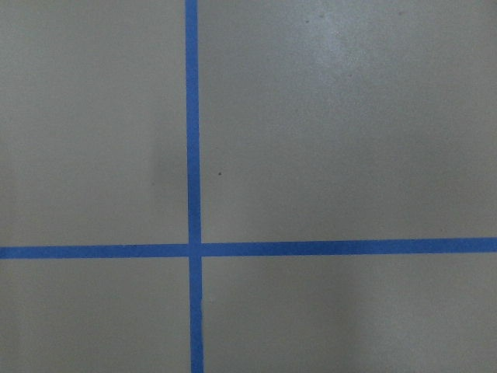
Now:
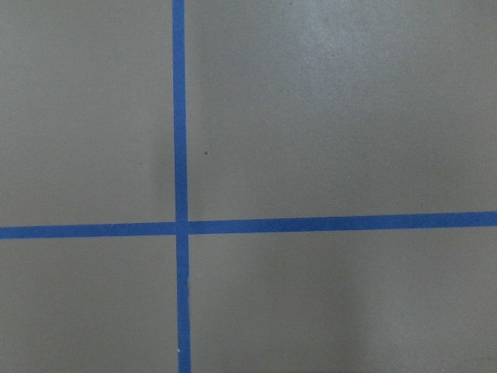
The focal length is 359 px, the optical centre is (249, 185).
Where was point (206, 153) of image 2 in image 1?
[219, 174]
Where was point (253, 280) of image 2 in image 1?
[268, 304]
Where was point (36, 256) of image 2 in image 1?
[46, 276]
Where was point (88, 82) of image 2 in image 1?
[99, 100]
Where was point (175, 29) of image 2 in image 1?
[189, 46]
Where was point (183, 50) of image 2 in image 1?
[197, 68]
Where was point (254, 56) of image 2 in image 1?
[269, 75]
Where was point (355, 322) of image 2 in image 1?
[372, 348]
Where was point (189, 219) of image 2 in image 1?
[202, 241]
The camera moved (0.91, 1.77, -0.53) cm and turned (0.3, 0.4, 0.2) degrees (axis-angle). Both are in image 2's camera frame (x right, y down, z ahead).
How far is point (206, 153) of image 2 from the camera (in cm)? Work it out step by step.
In image 1: (219, 174)
Lens distortion: small
With the camera's turn undone = (219, 174) rotated by (-0.3, -0.4, -0.2) degrees = (216, 176)
Shift in y = 176 - 153 = 23 px
Pixels from centre = 176 - 185 = -9 px
Depth = (focal length · move down - pixels from centre · move ahead) / shift = (359 · 1.77 - (-9) · (-0.53)) / 23 = (635.43 - 4.77) / 23 = 630.66 / 23 = 27.4 cm
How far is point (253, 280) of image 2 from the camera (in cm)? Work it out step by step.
In image 1: (268, 304)
Lens distortion: small
With the camera's turn undone = (268, 304) rotated by (-0.3, -0.4, -0.2) degrees = (266, 306)
Shift in y = 306 - 280 = 26 px
Pixels from centre = 306 - 185 = 121 px
Depth = (focal length · move down - pixels from centre · move ahead) / shift = (359 · 1.77 - 121 · (-0.53)) / 26 = (635.43 - (-64.13)) / 26 = 699.56 / 26 = 26.9 cm
